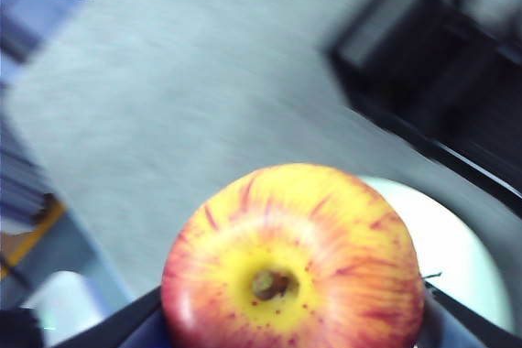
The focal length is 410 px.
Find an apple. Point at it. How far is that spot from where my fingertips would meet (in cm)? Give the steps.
Where the fingertips would meet: pixel (299, 286), depth ≈ 13.4 cm
Apple: pixel (291, 289), depth ≈ 9.4 cm
Forward = object depth - fingertip depth = 9.4 - 13.4 = -4.0 cm
Right of the fingertips ≈ -0.2 cm
Down from the fingertips ≈ -0.7 cm
Distance = √(forward² + right² + down²) = √((-4.0)² + (-0.2)² + (-0.7)²) = 4.1 cm
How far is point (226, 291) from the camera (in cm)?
9.5
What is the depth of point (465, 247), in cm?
29.3
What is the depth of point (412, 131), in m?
0.336
